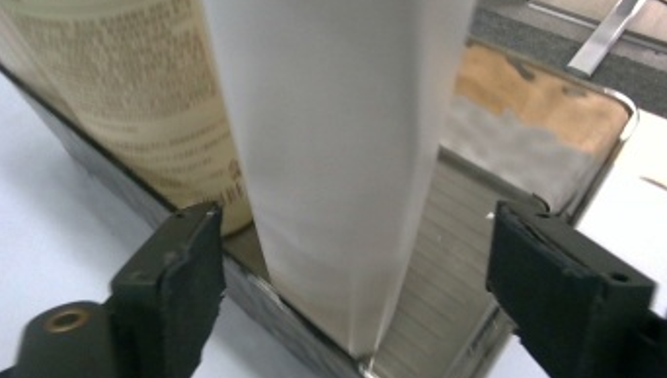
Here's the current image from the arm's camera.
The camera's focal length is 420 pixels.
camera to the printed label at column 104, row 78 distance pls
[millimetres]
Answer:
132
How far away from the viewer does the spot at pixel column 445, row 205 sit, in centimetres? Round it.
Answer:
24
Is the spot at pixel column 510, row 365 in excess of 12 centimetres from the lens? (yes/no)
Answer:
yes
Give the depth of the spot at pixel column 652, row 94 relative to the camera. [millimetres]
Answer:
1213
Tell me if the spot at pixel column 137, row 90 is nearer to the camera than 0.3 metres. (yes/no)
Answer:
yes
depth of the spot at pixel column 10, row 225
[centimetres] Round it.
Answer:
23
